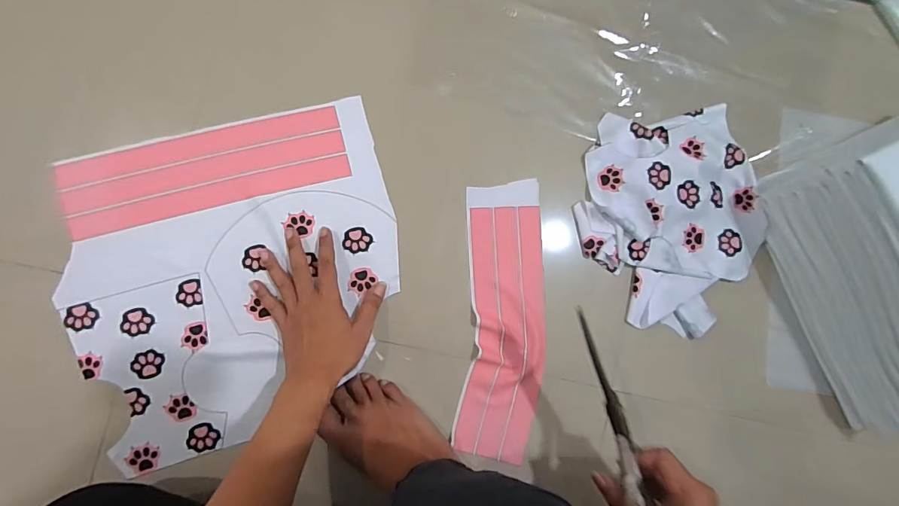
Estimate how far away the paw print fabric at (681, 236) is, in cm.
61.7
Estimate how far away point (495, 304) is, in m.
0.59
